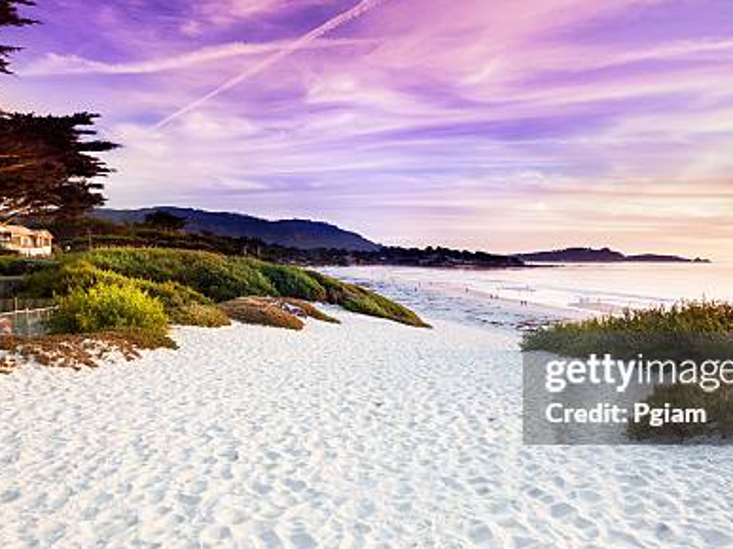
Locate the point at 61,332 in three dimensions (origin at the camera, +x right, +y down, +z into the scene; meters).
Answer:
(-7.67, 1.45, 15.81)

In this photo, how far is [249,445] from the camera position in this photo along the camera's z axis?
7.92 metres

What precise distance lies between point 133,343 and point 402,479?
9590mm

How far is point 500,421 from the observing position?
8.97 m

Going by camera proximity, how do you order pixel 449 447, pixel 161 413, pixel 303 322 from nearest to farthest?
pixel 449 447
pixel 161 413
pixel 303 322

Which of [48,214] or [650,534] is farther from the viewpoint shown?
[48,214]

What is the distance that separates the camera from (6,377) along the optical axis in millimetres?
10980

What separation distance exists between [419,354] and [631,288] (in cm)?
4010

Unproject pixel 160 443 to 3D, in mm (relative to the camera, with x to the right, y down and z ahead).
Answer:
(-2615, 2170, 7910)

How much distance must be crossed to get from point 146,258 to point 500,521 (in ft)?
98.8

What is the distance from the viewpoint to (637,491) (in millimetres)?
6137

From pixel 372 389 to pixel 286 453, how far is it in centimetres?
405

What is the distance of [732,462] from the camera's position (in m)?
6.91

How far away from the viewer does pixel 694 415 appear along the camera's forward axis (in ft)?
26.5

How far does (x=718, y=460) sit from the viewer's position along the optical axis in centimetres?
700

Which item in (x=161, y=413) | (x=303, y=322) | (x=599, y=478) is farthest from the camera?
(x=303, y=322)

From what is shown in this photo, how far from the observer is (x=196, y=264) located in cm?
3180

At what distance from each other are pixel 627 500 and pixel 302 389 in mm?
6751

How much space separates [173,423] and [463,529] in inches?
200

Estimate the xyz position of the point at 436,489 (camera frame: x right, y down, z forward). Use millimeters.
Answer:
(766, 2294, 6327)

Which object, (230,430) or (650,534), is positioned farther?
(230,430)

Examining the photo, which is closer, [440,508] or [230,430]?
[440,508]

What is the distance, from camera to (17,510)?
594cm
